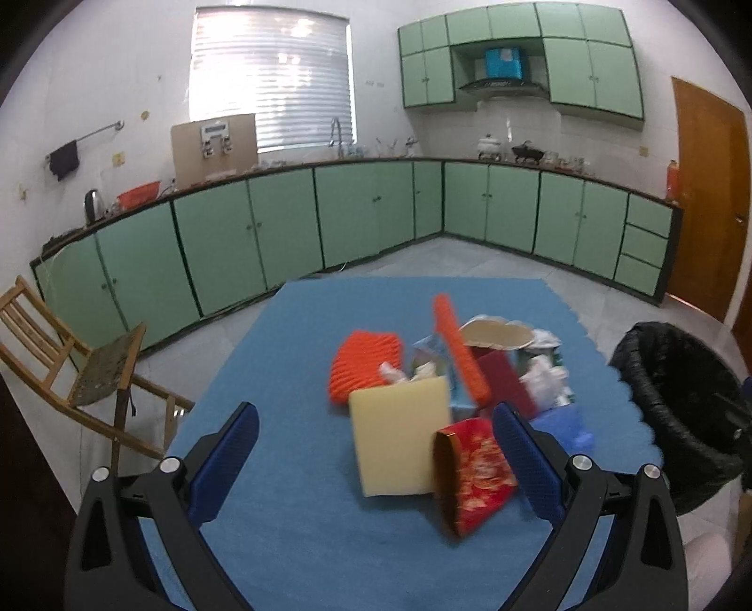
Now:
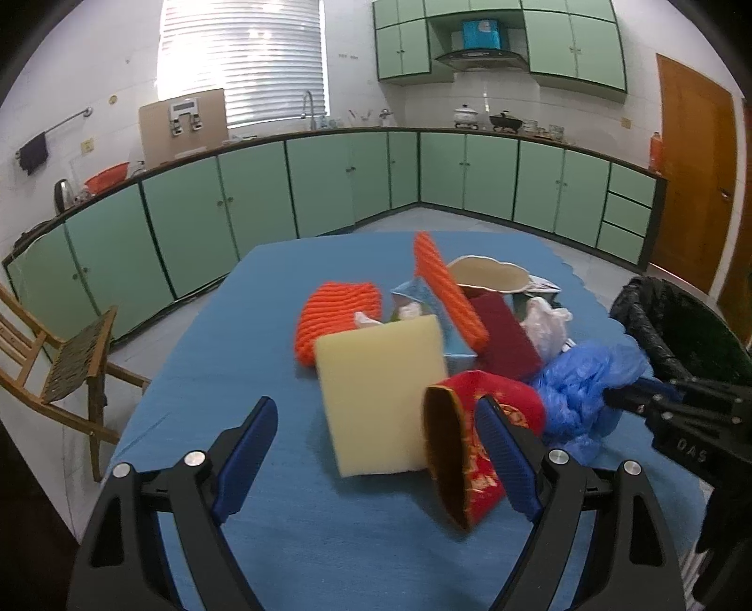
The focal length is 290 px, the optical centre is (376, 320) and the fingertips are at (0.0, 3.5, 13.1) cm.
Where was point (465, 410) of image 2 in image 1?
[464, 449]
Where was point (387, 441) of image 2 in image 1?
[403, 471]
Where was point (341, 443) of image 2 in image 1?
[367, 471]
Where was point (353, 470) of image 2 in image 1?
[375, 491]
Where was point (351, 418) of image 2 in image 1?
[376, 453]
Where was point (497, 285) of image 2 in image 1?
[504, 343]
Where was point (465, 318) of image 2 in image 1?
[471, 376]
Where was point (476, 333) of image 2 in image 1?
[479, 392]
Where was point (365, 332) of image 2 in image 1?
[389, 389]
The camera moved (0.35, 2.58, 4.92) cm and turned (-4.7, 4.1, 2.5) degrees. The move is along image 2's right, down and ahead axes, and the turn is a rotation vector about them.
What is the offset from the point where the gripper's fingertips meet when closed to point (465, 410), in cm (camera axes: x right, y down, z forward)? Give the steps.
Same point in image 1: (464, 449)
Lens distortion: too large to triangulate
Estimated depth ≈ 13.2 cm
Right of the camera ≈ 4.4 cm
Down from the camera ≈ 4.4 cm
From the fingertips = (right, down, depth) − fingertips = (4.4, 4.4, 13.2) − (0.0, 3.5, 13.1) = (4.4, 0.9, 0.1) cm
Between the fingers? maybe
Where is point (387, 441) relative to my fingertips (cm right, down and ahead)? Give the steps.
Same point in image 1: (403, 471)
Lens distortion: too large to triangulate
Estimated depth ≈ 14.8 cm
Right of the camera ≈ 0.6 cm
Down from the camera ≈ 6.6 cm
From the fingertips = (right, down, depth) − fingertips = (0.6, 6.6, 14.8) − (0.0, 3.5, 13.1) = (0.6, 3.1, 1.7) cm
Between the fingers? no
